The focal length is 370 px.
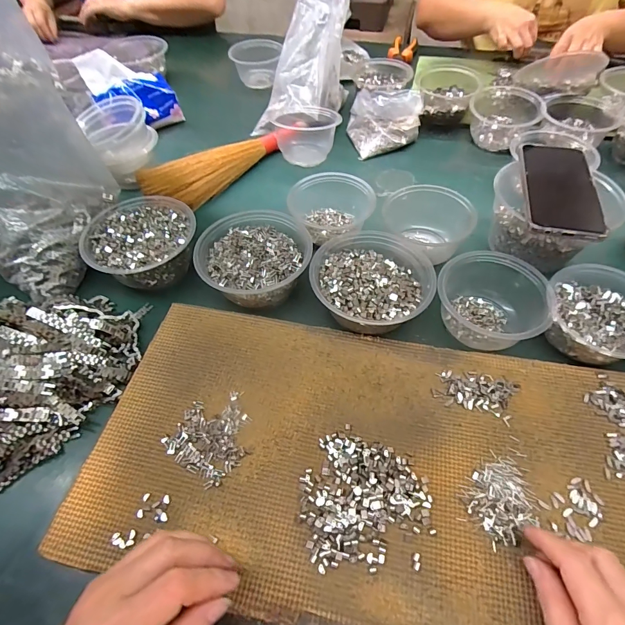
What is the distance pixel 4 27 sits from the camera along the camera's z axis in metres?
0.54

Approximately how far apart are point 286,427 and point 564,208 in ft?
1.25

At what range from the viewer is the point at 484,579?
285mm

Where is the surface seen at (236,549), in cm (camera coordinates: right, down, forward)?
(-6.2, 19.2, 30.0)

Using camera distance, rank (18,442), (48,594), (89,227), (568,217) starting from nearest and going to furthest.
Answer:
(48,594) < (18,442) < (568,217) < (89,227)

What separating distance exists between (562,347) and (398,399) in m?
0.19

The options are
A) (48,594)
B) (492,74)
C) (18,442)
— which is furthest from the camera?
(492,74)

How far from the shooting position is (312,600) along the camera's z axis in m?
0.28

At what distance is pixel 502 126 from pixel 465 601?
67.3 cm

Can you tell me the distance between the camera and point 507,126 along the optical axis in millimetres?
630

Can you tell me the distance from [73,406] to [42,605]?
16.0cm

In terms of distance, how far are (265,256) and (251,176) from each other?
0.24 meters

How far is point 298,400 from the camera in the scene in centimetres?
37.7

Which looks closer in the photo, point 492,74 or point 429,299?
point 429,299

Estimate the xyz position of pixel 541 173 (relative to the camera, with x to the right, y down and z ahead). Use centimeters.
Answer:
(27.3, -16.5, 44.0)

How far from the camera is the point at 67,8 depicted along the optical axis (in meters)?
0.99

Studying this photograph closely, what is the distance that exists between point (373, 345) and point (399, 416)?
0.08 m

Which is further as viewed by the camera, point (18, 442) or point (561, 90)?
point (561, 90)

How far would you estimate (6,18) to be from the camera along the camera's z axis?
21.01 inches

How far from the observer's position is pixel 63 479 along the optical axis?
0.34 metres

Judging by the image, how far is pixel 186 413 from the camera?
36.7 cm

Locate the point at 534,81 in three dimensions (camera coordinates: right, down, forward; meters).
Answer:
(0.379, -0.395, 0.633)

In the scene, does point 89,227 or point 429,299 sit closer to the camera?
point 429,299
